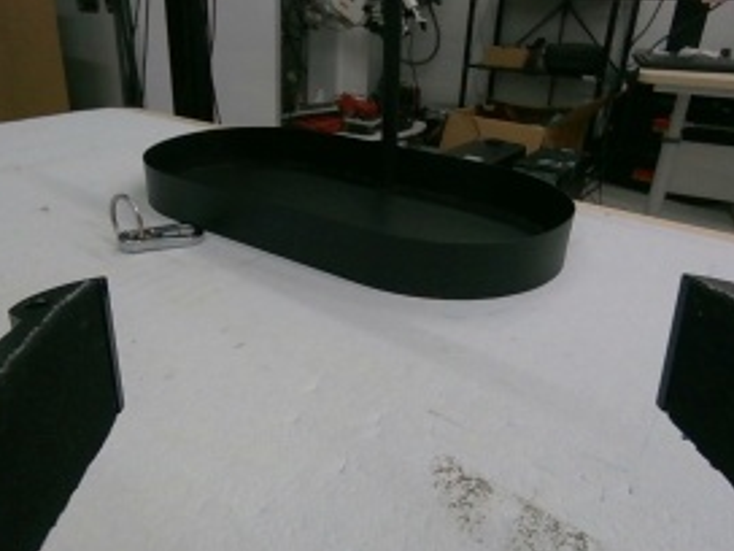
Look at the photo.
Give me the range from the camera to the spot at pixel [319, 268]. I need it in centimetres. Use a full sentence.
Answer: The spot at pixel [319, 268] sits 31.1 cm from the camera.
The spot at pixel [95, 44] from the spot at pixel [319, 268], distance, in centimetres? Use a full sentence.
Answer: Taking depth into account, the spot at pixel [95, 44] and the spot at pixel [319, 268] are 227.7 cm apart.
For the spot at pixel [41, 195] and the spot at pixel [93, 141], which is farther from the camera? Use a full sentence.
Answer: Seen from the camera, of the spot at pixel [41, 195] and the spot at pixel [93, 141] the further one is the spot at pixel [93, 141].
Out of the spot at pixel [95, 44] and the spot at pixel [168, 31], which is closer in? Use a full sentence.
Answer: Depth-wise, of the spot at pixel [95, 44] and the spot at pixel [168, 31], the nearer is the spot at pixel [168, 31].
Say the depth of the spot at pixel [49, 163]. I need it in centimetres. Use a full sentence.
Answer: The camera is separated from the spot at pixel [49, 163] by 47.7 cm.
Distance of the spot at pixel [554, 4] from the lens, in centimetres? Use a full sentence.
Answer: The camera's distance to the spot at pixel [554, 4] comes out to 303.5 cm.
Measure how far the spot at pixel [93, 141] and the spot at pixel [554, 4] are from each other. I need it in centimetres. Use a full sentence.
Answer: The spot at pixel [554, 4] lies at a distance from the spot at pixel [93, 141] of about 302.7 cm.
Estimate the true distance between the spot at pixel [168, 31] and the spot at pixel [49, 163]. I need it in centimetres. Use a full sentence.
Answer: As the crow flies, the spot at pixel [168, 31] to the spot at pixel [49, 163] is 113.3 cm.
